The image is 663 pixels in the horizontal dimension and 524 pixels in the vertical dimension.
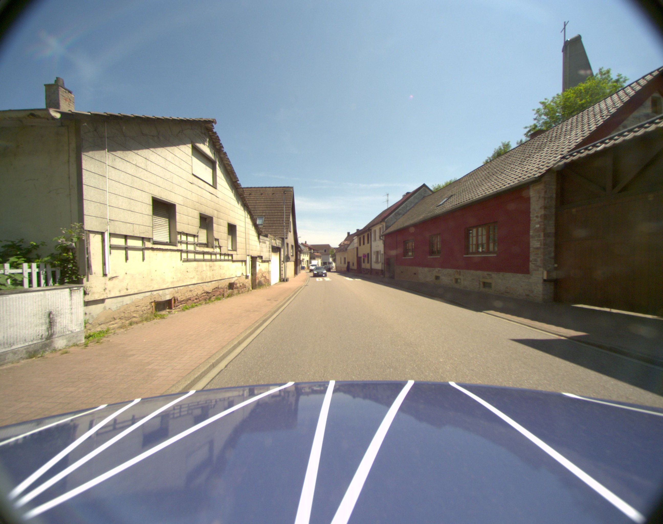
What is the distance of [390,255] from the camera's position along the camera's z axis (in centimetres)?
2380

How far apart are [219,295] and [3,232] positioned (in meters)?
5.74

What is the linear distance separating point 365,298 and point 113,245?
29.7ft

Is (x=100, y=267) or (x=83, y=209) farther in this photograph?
(x=100, y=267)

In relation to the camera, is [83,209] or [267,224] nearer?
[83,209]

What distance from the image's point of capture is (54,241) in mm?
4315

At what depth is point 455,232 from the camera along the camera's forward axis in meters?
13.1

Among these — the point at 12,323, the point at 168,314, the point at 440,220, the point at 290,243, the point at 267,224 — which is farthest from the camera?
the point at 290,243

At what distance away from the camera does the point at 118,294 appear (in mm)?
5159

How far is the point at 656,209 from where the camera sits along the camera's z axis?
5.73 meters

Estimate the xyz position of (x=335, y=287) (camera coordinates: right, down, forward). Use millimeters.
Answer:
(162, 1625, 16479)

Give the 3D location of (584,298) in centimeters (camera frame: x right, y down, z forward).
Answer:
(786, 105, 726)

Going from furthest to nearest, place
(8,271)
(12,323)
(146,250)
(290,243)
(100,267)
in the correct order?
(290,243) > (146,250) > (100,267) > (8,271) > (12,323)

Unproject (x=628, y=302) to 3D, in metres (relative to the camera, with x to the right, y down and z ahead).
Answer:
(7.96, 1.02, 6.26)

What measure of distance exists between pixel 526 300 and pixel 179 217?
12.5 metres

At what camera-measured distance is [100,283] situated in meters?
4.72

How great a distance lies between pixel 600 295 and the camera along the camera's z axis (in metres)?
6.86

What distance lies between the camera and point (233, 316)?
7218 mm

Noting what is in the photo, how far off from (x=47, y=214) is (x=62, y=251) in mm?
799

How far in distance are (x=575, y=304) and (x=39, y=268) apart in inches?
529

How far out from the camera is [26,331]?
11.5ft

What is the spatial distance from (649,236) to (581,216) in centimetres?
172

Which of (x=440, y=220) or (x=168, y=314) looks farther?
(x=440, y=220)
